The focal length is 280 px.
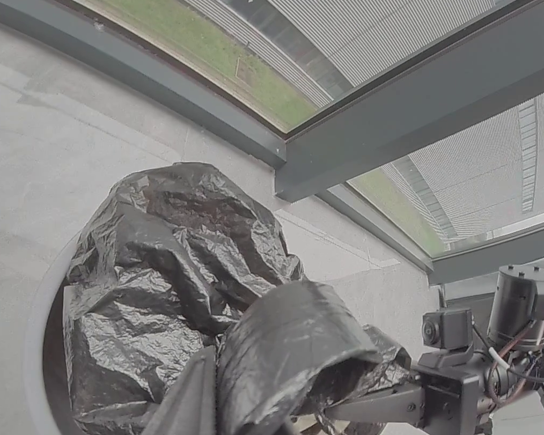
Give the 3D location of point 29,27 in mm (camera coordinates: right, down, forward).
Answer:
(-395, -328, 293)

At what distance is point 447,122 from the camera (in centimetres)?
45.9

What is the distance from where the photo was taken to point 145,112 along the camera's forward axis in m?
0.47

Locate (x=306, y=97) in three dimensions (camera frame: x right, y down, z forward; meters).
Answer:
(0.085, -0.275, 0.616)

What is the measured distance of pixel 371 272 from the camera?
102.1 centimetres

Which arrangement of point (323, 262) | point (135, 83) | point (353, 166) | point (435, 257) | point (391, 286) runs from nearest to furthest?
1. point (135, 83)
2. point (353, 166)
3. point (323, 262)
4. point (391, 286)
5. point (435, 257)

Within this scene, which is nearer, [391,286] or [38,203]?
[38,203]

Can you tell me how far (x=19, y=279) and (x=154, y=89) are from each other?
15.82 inches

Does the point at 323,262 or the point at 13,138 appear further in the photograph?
the point at 323,262

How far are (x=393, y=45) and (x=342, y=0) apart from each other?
0.15 metres

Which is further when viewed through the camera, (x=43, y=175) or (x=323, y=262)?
(x=323, y=262)

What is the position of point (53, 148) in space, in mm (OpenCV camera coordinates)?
(-318, -102, 322)

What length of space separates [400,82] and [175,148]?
18.74 inches

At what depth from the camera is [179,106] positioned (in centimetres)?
51.1

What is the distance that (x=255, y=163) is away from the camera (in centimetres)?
66.8

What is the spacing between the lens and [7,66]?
0.900 feet

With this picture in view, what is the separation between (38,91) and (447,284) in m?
2.27

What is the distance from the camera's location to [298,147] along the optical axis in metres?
0.69

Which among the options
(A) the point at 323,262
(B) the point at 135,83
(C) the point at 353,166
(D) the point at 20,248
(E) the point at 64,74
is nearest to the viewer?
(D) the point at 20,248

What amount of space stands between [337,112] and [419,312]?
4.149 ft

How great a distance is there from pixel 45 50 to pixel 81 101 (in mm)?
125

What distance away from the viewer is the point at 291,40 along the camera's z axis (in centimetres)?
48.3

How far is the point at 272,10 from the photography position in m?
0.42
